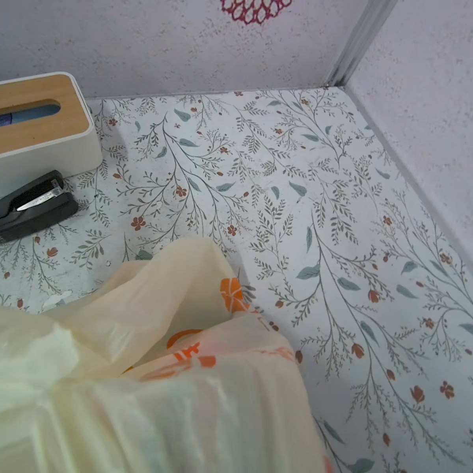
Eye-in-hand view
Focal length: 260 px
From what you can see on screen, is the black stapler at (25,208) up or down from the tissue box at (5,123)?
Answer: Down.
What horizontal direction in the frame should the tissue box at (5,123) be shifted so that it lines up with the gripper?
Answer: Right.
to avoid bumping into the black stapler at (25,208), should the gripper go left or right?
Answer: Right.
